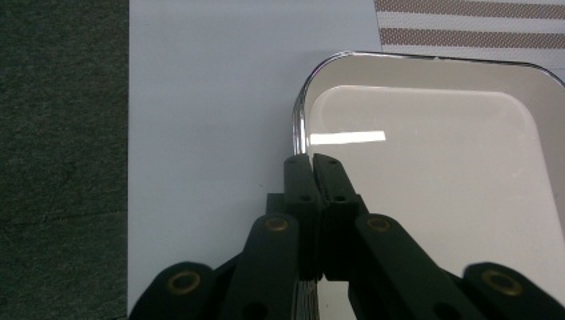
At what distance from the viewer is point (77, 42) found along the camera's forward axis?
78.5 cm

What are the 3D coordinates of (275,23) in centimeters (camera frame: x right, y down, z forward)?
(-0.4, -7.7, 16.2)

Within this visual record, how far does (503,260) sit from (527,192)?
0.144 ft

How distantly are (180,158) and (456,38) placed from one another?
0.593ft

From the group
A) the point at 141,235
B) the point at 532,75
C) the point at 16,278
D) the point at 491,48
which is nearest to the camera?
the point at 141,235

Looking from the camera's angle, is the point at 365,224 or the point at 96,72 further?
the point at 96,72

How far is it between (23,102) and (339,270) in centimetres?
96.2

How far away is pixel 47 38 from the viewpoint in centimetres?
77.4

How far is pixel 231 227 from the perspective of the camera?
0.14 metres

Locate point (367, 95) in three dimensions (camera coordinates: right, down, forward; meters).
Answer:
(0.046, -0.035, 0.158)

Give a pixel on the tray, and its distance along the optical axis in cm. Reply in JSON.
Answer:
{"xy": [427, 174], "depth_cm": 15.2}

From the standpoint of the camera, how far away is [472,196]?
155 millimetres

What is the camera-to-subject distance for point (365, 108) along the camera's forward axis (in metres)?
0.15

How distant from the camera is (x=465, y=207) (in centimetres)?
15.2

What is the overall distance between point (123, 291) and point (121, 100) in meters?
0.49

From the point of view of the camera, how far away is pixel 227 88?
5.91 inches

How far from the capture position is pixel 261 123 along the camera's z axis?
150 millimetres

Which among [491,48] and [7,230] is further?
[7,230]
